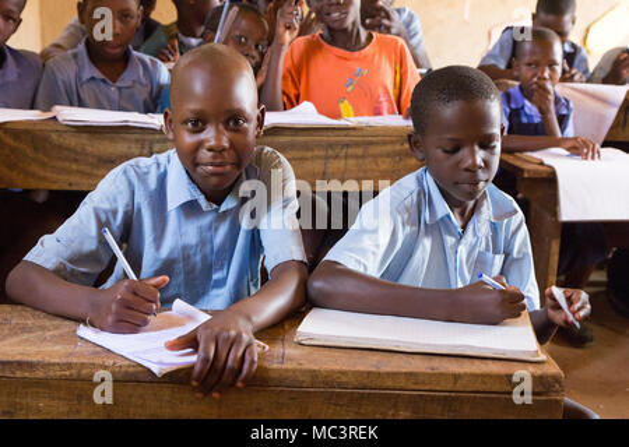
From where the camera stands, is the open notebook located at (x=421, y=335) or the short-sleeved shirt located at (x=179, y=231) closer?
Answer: The open notebook.
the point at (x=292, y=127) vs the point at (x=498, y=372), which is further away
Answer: The point at (x=292, y=127).
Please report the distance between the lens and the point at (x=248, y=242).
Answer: 5.0 feet.
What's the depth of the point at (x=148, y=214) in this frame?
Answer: 4.9 feet.
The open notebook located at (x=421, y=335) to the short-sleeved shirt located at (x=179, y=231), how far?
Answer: 1.5 feet.
